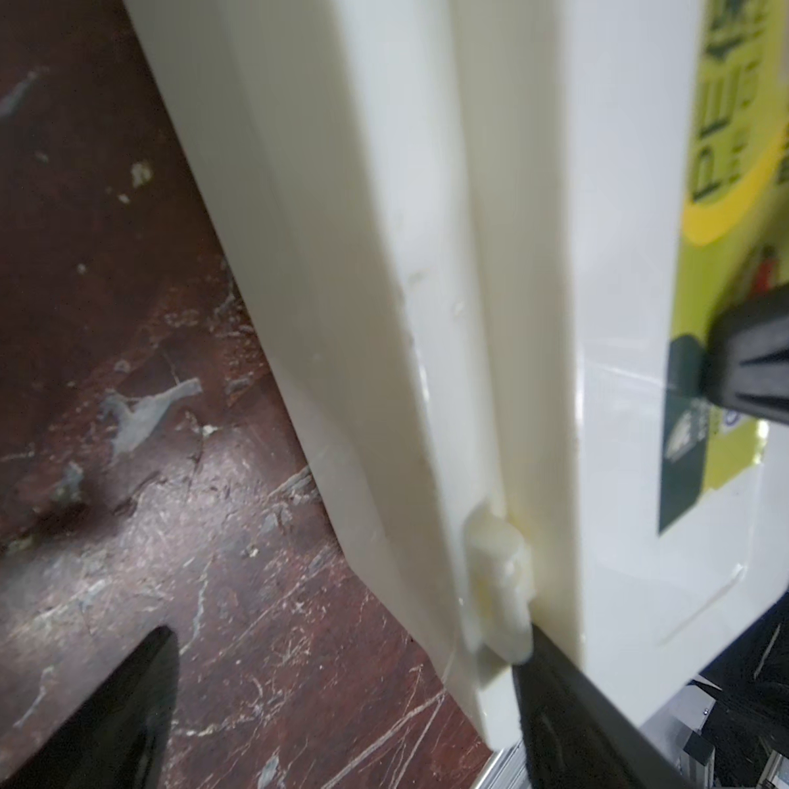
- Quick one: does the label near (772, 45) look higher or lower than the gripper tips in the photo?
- Higher
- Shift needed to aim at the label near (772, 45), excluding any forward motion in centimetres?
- Right 5.6 centimetres and up 10.0 centimetres
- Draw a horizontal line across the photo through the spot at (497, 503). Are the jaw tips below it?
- Yes
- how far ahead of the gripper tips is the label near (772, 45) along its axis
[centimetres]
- About 0.8 centimetres
